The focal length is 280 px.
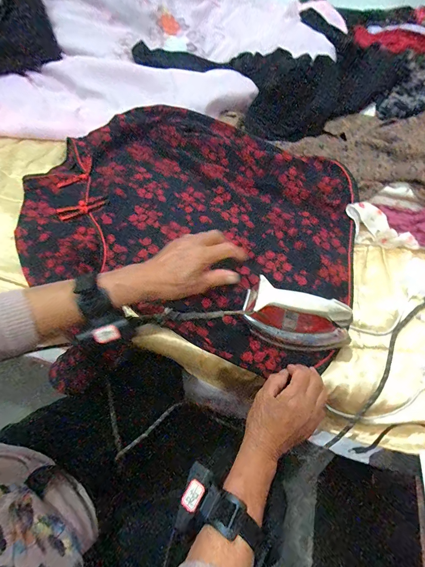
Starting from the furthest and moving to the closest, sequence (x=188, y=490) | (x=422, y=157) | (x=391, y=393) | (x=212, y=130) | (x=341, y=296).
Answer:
(x=212, y=130) → (x=422, y=157) → (x=341, y=296) → (x=391, y=393) → (x=188, y=490)

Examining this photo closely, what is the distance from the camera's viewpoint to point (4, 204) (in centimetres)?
54.1

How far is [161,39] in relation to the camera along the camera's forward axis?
0.853 m

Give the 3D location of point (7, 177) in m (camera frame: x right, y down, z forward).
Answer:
(-0.417, -0.216, 0.575)

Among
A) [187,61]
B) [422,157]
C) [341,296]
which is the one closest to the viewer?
[341,296]

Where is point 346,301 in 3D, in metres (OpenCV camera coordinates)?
(0.228, 0.030, 0.480)

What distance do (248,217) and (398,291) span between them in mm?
308

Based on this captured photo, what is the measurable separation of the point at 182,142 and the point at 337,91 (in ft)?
1.477

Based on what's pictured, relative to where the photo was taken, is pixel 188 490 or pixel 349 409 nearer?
pixel 188 490

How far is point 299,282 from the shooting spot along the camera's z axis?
1.645 feet

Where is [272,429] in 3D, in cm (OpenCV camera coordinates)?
(7.7, 18.7, 36.5)

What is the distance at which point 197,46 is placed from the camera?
0.854 meters

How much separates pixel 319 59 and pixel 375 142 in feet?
1.116

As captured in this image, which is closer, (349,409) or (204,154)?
(349,409)

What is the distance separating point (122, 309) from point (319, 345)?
30.4 centimetres

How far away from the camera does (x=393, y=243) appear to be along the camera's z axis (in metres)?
0.548

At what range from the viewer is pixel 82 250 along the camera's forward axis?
1.627 ft

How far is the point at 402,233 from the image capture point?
0.540 m

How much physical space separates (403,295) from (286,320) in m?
0.237

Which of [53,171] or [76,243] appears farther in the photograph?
[53,171]

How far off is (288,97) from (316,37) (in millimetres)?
285

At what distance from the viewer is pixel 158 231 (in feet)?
1.798

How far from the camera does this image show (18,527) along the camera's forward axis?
0.251 meters
